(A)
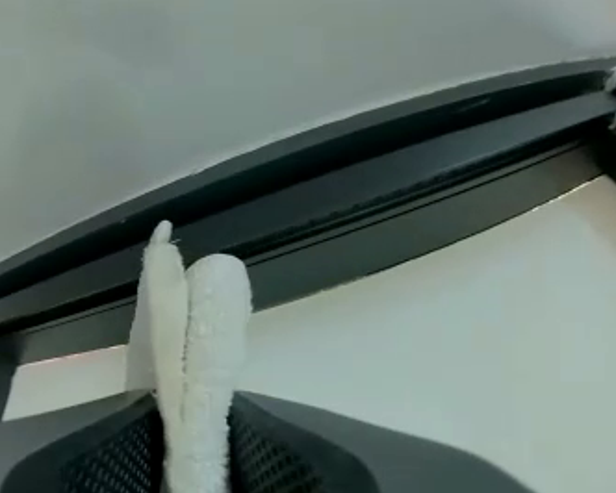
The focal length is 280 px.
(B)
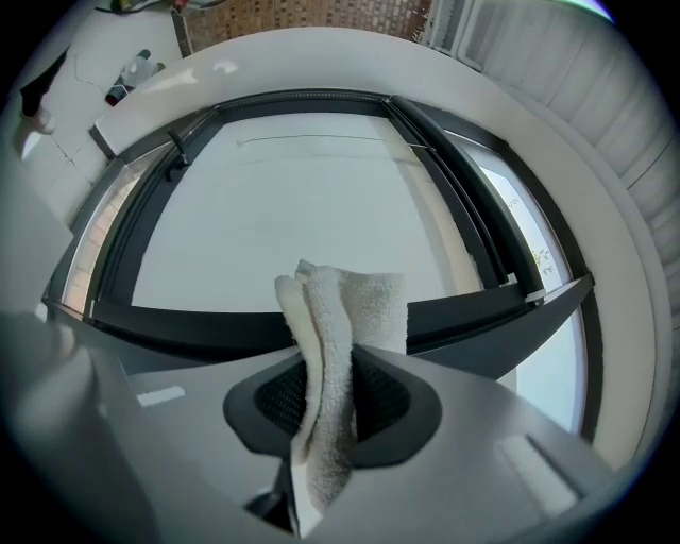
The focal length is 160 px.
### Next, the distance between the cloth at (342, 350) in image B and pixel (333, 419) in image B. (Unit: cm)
Roughly 4.9 centimeters.

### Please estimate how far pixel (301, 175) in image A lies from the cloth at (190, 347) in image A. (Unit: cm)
Straight line: 13.6 centimeters.

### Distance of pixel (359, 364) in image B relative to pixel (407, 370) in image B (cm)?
Estimated: 3.2 centimeters.

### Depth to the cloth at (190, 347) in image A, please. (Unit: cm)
Around 9.2 centimeters.

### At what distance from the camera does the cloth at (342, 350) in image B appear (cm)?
It's about 9.3 centimeters away.

